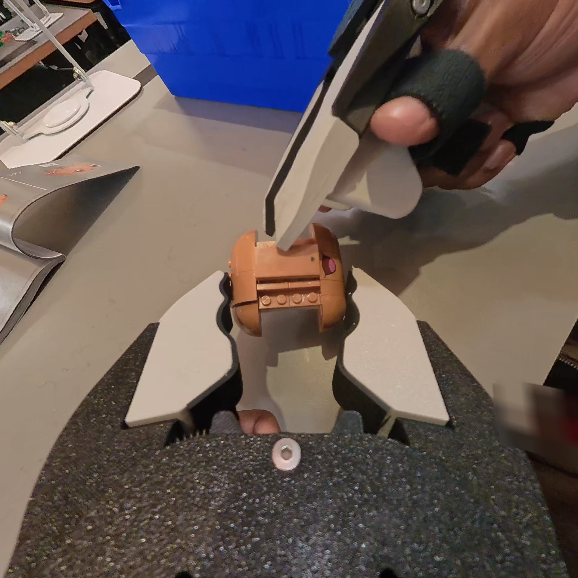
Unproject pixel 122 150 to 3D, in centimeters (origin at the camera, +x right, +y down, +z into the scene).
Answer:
(-21.7, -18.1, 31.7)

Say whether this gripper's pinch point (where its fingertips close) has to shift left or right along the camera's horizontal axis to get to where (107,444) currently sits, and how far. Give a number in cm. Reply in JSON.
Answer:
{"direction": "left", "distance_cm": 4.0}

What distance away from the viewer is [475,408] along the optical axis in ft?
0.203

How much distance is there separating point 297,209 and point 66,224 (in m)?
0.313

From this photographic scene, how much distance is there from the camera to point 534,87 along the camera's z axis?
0.111m

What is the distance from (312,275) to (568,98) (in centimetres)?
14.3

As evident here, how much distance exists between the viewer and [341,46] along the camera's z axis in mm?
121

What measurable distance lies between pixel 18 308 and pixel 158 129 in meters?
0.258

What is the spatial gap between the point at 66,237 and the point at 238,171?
204 millimetres

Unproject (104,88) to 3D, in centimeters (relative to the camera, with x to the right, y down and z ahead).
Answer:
(-30.1, -32.8, 39.6)

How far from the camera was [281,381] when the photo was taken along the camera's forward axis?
159 millimetres

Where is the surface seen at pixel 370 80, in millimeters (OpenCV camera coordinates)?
(28, -71, 82)

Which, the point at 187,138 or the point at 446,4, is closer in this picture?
the point at 446,4

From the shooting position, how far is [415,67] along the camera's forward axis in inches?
3.30

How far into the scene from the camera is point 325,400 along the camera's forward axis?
0.149m

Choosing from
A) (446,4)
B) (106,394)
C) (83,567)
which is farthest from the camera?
(446,4)

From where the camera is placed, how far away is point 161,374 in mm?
70

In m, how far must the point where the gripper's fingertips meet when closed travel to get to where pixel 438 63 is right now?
0.104

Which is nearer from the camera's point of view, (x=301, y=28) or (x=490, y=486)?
(x=490, y=486)

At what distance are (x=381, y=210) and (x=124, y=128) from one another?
1.316ft

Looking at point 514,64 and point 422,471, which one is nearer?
point 422,471

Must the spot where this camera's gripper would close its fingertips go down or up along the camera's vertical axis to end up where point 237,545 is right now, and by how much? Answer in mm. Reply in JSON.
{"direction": "down", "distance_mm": 51}

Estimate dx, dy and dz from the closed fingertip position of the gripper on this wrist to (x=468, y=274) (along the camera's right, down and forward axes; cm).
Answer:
(12.0, 0.0, 1.7)

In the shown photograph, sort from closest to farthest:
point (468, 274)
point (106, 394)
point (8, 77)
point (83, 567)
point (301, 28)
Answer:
1. point (83, 567)
2. point (106, 394)
3. point (468, 274)
4. point (301, 28)
5. point (8, 77)

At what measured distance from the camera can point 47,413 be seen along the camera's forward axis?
18.5cm

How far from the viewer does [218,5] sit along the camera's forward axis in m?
0.206

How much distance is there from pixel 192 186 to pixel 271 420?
244 millimetres
